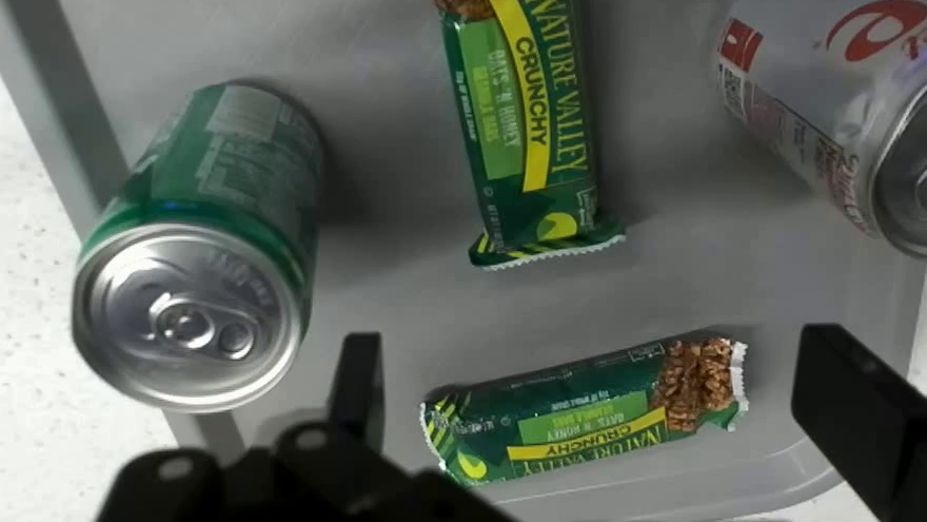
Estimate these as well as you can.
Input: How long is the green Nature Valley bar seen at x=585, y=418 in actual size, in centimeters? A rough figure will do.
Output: 13 centimeters
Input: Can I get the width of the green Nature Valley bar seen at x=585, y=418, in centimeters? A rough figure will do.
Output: 4 centimeters
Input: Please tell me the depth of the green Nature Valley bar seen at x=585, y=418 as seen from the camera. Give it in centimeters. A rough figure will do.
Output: 31 centimeters
